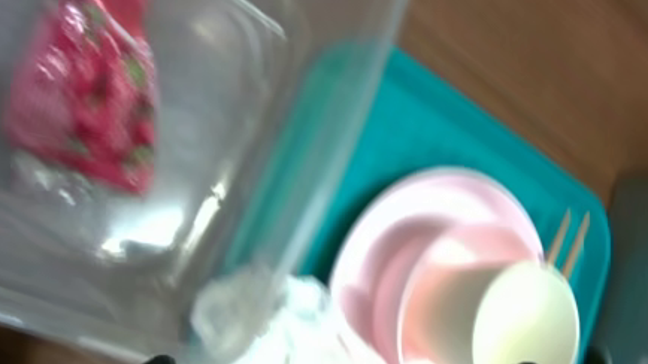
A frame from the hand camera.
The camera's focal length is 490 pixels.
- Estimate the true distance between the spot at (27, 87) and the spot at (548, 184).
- ~34.3 cm
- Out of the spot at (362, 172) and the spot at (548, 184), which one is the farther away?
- the spot at (548, 184)
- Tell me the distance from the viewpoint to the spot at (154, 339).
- ~24.4 cm
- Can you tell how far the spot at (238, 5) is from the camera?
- ~27.0 cm
